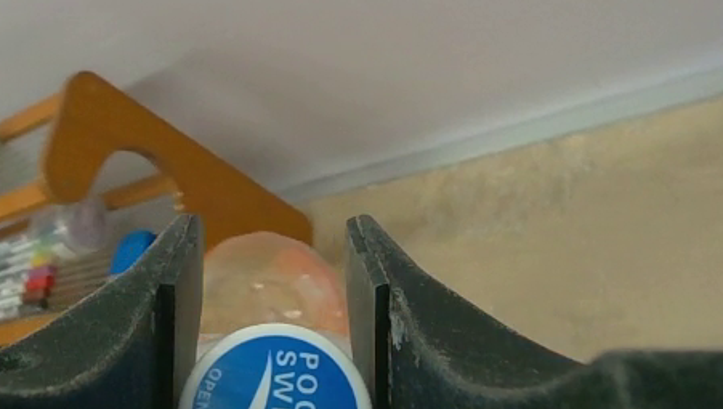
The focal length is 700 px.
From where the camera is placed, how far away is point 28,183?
51.4cm

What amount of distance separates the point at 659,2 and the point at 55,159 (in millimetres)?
447

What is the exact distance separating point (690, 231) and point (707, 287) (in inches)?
1.69

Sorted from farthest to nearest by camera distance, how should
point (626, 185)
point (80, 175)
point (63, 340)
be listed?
1. point (626, 185)
2. point (80, 175)
3. point (63, 340)

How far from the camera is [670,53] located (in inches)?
22.13

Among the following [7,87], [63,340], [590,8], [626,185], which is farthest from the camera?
[7,87]

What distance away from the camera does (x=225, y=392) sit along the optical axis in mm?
93

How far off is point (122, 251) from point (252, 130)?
0.558 feet

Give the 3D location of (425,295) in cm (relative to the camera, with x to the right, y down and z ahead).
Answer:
(0.9, 1.3, 10.0)

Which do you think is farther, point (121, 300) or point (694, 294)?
point (694, 294)

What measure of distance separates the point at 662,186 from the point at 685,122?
0.185ft

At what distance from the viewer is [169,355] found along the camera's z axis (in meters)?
0.10

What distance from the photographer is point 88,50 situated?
563mm

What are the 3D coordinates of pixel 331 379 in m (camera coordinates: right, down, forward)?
(-0.004, 0.023, 0.095)

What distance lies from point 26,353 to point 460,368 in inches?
1.85

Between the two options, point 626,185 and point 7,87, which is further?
point 7,87

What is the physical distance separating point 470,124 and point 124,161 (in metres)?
0.33

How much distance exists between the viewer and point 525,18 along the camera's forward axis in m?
0.53

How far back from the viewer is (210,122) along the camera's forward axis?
656 mm

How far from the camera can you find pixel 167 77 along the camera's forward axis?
23.40 inches

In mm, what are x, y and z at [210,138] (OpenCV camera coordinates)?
(-153, -66, 683)

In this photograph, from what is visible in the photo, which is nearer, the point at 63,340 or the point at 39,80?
the point at 63,340

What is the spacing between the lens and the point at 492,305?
0.58 meters
